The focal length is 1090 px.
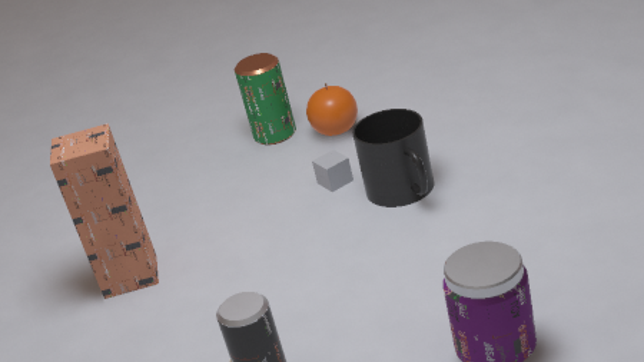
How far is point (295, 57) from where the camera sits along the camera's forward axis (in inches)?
73.63

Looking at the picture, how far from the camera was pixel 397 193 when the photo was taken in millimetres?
1396

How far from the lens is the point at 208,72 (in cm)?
189.7

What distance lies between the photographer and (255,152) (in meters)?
1.61

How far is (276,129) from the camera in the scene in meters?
1.61

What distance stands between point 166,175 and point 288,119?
7.76 inches

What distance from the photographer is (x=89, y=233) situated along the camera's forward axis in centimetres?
132.1

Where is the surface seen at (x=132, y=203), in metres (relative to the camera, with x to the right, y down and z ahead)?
(-0.232, 0.028, 1.338)

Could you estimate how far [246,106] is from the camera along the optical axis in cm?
160.1

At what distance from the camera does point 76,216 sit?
1.31 metres

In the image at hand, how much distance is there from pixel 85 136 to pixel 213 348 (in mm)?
300

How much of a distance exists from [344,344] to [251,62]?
54.3cm

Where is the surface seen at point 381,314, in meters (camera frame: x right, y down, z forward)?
(0.067, 0.150, 1.226)

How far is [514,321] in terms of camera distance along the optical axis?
1.07 m

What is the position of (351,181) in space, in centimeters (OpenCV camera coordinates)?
(4.0, 0.0, 148.4)
